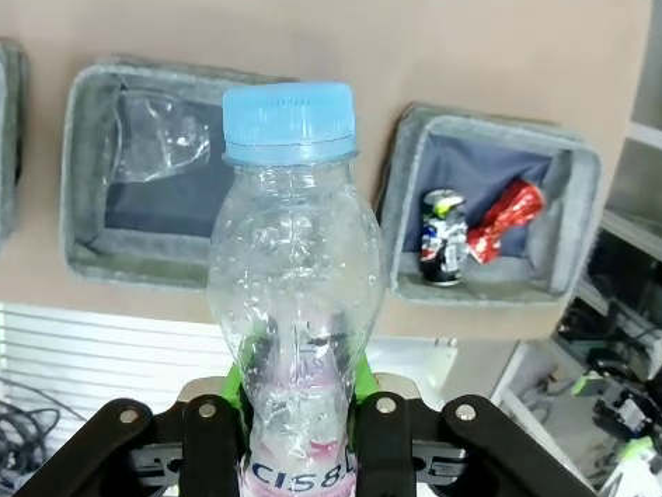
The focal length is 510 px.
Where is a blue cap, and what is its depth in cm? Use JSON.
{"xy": [284, 124], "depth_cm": 10.3}
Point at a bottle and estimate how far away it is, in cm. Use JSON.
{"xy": [296, 282], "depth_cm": 10.2}
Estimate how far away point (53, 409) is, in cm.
81.2
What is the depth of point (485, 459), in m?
0.092
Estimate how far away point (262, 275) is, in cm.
10.3
